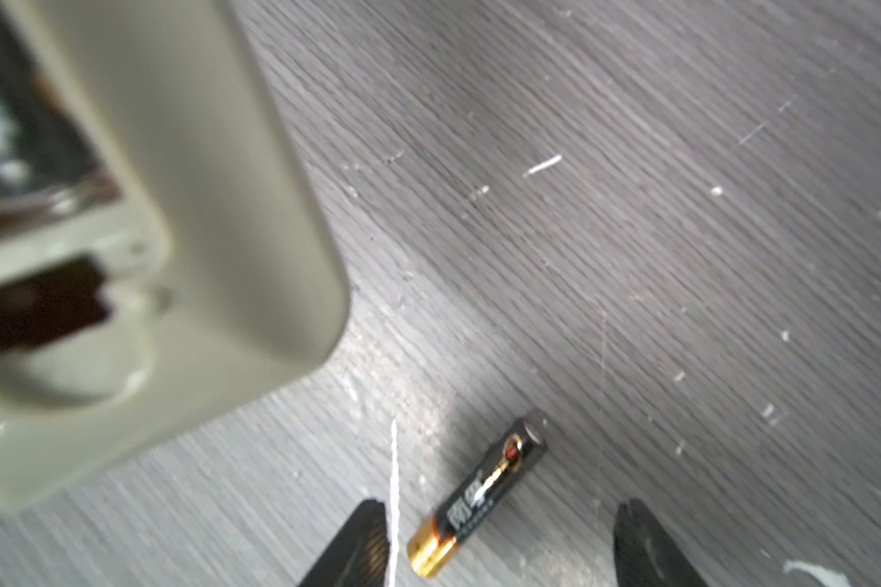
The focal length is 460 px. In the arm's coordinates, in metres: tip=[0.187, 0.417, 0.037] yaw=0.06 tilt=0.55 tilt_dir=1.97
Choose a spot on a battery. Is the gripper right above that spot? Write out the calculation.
Battery: pixel (516, 450)
Where the gripper would land: (511, 487)
Gap right in the picture ≈ 0.001 m
Gap up in the picture ≈ 0.008 m
Picture right, in the arm's axes = (cos(yaw), sin(yaw)) = (cos(0.06), sin(0.06)) = (0.998, 0.060)
Picture up, in the arm's axes = (-sin(yaw), cos(yaw)) = (-0.060, 0.998)
Move = gap right × picture right + gap up × picture up = 0.001 × (0.998, 0.060) + 0.008 × (-0.060, 0.998) = (0.001, 0.008) m
New position = tip + move = (0.187, 0.417) + (0.001, 0.008) = (0.188, 0.425) m
Length of the move = √(0.001² + 0.008²) = 0.008 m
Lined up (within 0.02 m)? 0.008 < 0.02, so yes
